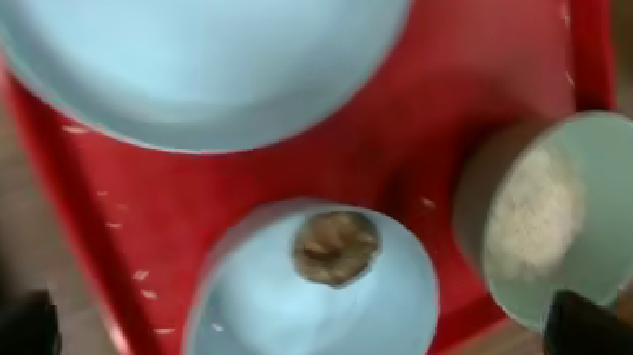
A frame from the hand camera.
Q: From the bowl @ (602, 143), is the gripper toward the left or right edge of the image?
A: left
Q: Along the gripper's pointing axis, does a displacement of 13 cm bring the fingertips beyond the plane level with the bowl @ (602, 143)?
A: no
